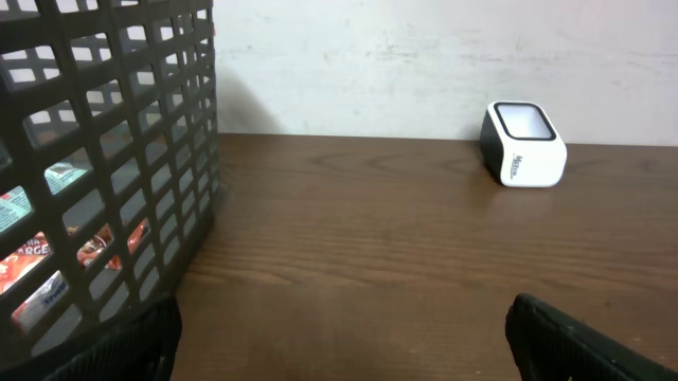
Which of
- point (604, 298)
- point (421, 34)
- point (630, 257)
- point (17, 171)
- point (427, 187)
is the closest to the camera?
point (17, 171)

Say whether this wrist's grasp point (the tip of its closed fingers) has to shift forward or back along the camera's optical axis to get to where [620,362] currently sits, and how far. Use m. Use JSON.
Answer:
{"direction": "back", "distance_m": 0.035}

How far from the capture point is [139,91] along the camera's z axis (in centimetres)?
21.0

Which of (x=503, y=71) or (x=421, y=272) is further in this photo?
(x=503, y=71)

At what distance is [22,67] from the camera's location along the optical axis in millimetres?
352

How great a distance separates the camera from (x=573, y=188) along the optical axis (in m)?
0.470

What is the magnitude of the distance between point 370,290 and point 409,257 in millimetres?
61

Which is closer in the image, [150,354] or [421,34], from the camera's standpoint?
[150,354]

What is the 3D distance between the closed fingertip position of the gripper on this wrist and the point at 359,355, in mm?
188

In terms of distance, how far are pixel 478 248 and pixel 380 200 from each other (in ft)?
0.421

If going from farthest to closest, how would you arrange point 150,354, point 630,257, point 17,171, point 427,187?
point 427,187 → point 630,257 → point 17,171 → point 150,354

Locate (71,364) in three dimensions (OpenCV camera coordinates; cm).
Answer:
(-4.8, 3.1, 6.0)

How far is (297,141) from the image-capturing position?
1.892 feet

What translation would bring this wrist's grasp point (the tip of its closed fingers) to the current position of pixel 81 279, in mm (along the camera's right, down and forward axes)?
(-127, 10, 73)

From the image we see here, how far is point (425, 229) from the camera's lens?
15.21 inches

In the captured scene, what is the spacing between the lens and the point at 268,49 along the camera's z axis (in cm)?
52.1

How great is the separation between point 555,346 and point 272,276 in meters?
0.275

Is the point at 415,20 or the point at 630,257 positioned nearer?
the point at 630,257

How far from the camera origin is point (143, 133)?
0.220m

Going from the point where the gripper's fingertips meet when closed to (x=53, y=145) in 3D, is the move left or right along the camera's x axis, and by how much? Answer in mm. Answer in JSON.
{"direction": "left", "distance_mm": 121}

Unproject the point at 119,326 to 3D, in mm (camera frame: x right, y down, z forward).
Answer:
(-48, 29, 73)

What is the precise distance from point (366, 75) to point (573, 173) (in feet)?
1.134

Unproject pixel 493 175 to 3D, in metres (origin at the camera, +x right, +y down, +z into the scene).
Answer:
(0.220, -0.023, 0.496)

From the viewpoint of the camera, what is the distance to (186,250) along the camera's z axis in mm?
322

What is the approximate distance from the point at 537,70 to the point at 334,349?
1.701 feet

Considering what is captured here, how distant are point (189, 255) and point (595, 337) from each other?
32.7cm

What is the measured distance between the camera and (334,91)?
556 millimetres
